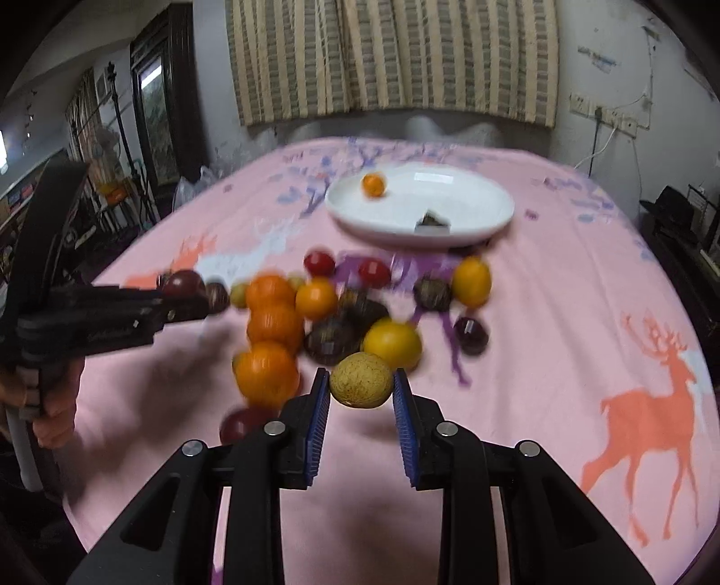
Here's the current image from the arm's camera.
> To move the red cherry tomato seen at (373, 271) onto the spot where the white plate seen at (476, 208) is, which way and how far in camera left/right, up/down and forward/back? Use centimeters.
15.3 cm right, 10.9 cm up, 10.8 cm forward
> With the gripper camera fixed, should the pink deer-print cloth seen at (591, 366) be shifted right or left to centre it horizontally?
left
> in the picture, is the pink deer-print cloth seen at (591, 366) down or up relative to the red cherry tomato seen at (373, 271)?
down
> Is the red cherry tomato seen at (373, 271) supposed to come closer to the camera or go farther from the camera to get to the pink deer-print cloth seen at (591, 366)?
closer
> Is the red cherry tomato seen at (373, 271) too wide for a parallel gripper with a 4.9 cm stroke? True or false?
false
